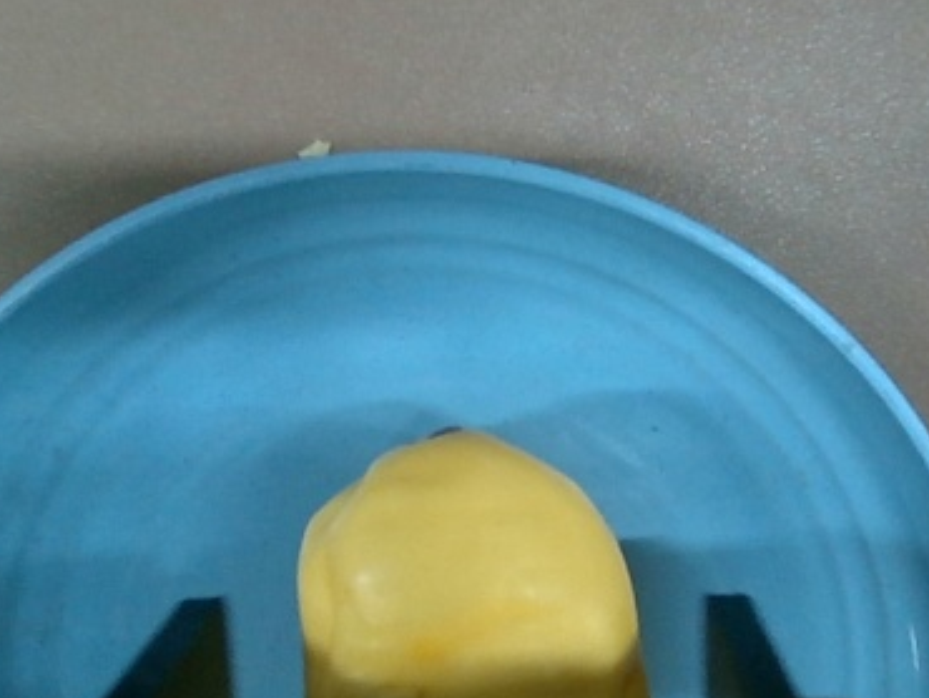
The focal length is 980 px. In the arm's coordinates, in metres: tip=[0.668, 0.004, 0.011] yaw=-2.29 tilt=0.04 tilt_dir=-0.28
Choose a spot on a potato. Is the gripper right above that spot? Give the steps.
Potato: pixel (473, 651)
Where the gripper would land: (466, 631)
Error right in the image ≈ 0.005 m
Error up in the image ≈ 0.016 m, after correcting for the viewing angle (in raw pixels, the point is below the landing spot)
Image right, in the arm's axes = (cos(yaw), sin(yaw)) = (cos(-2.29), sin(-2.29)) = (-0.659, -0.752)
Image up, in the arm's axes = (-sin(yaw), cos(yaw)) = (0.752, -0.659)
Move = error right × image right + error up × image up = 0.005 × (-0.659, -0.752) + 0.016 × (0.752, -0.659) = (0.009, -0.014) m
Goal = tip + move = (0.668, 0.004) + (0.009, -0.014) = (0.677, -0.010) m
Length of the move = √(0.009² + (-0.014)²) = 0.017 m
Lined up (within 0.02 m)? 0.017 < 0.02, so yes
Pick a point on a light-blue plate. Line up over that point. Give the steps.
Light-blue plate: pixel (101, 402)
Where the gripper would land: (466, 631)
Error right in the image ≈ -0.061 m
Error up in the image ≈ 0.039 m
Image right, in the arm's axes = (cos(yaw), sin(yaw)) = (cos(-2.29), sin(-2.29)) = (-0.659, -0.752)
Image up, in the arm's axes = (-sin(yaw), cos(yaw)) = (0.752, -0.659)
Move = error right × image right + error up × image up = -0.061 × (-0.659, -0.752) + 0.039 × (0.752, -0.659) = (0.070, 0.020) m
Goal = tip + move = (0.668, 0.004) + (0.070, 0.020) = (0.738, 0.024) m
Length of the move = √(0.070² + 0.020²) = 0.073 m
Already lined up (within 0.02 m)? 0.073 ≥ 0.02, so no
